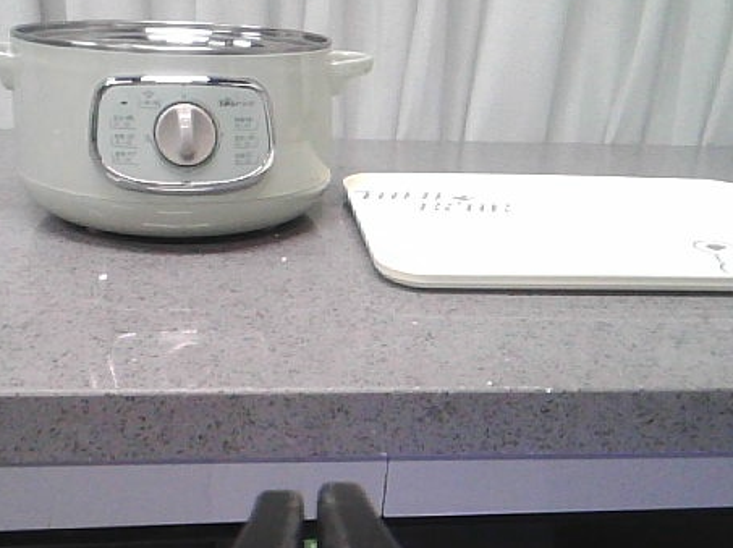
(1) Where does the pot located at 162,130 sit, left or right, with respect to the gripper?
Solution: Left!
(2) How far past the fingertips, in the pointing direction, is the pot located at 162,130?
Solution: Around 42.7 centimetres forward.
